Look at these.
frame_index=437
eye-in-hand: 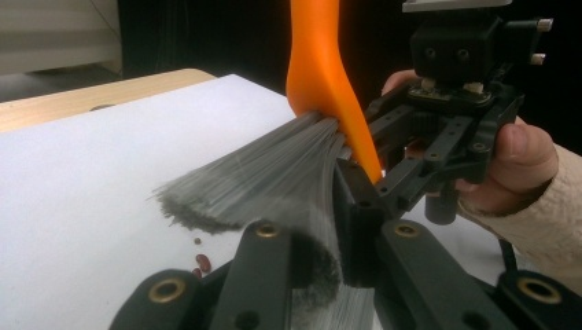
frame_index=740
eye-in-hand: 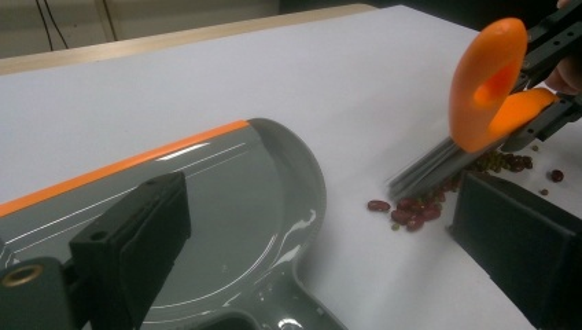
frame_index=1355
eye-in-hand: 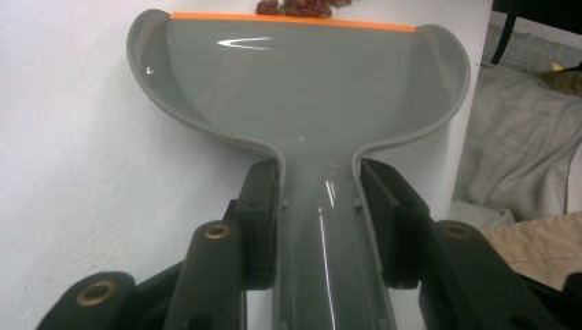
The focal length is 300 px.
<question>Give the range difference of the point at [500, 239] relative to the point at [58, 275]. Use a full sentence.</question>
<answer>The point at [500, 239] is more remote from the camera than the point at [58, 275] by 12.2 centimeters.</answer>
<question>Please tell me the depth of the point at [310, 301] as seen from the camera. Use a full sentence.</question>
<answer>The range from the camera to the point at [310, 301] is 7.5 centimeters.</answer>
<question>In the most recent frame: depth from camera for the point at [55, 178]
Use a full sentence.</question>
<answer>Relative to the camera, the point at [55, 178] sits at a depth of 14.3 centimeters.</answer>
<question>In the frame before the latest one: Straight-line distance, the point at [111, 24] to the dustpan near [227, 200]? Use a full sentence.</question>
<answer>The segment joining the point at [111, 24] and the dustpan near [227, 200] has a length of 139.0 centimeters.</answer>
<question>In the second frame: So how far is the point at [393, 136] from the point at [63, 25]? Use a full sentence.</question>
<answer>A straight line from the point at [393, 136] to the point at [63, 25] would be 135.4 centimeters long.</answer>
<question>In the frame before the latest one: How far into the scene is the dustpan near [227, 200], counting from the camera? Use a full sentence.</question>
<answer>From where the picture was taken, the dustpan near [227, 200] is about 19.7 centimeters away.</answer>
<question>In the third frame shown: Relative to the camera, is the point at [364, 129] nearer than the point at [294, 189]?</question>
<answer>no</answer>
